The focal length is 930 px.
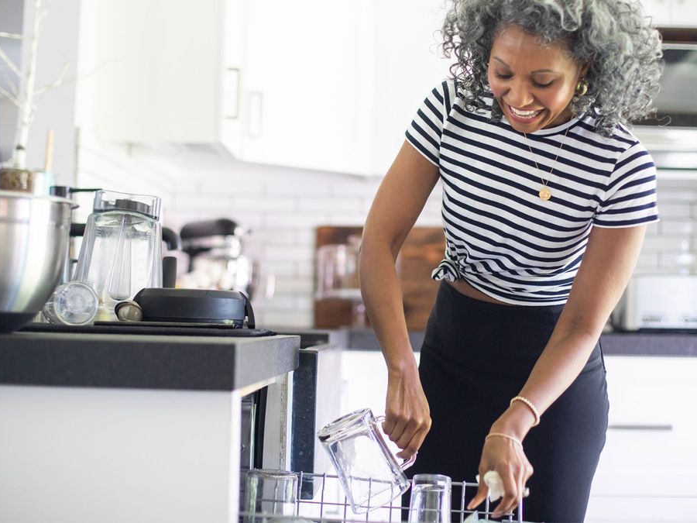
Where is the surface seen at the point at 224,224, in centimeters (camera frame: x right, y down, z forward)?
(-37, -11, 280)

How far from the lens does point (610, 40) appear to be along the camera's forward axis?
115cm

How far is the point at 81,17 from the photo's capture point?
2386 millimetres

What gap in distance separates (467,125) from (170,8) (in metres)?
1.40

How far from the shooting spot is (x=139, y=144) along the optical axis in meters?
2.68

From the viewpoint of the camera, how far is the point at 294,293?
3.16 m

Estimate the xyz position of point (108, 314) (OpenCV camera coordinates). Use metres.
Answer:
(-0.33, 0.07, 1.29)

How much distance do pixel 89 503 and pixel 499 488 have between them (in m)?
0.39

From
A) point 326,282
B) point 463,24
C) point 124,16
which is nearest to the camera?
point 463,24

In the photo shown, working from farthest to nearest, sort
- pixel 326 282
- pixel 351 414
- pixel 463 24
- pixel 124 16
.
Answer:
pixel 326 282 → pixel 124 16 → pixel 463 24 → pixel 351 414

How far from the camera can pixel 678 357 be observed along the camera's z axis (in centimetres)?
251

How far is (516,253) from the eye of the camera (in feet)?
4.38

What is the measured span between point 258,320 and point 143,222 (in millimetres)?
1822

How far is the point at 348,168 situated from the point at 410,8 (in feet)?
1.79

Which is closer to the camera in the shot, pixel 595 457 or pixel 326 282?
pixel 595 457

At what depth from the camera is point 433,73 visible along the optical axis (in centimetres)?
287

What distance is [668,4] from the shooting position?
9.17 feet

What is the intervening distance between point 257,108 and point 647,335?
124 cm

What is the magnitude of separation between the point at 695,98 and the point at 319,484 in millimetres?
2074

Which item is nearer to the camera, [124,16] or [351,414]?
[351,414]

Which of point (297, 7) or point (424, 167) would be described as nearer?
point (424, 167)

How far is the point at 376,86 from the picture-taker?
9.45 feet

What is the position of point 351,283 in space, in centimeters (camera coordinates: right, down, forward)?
(1, 7, 309)
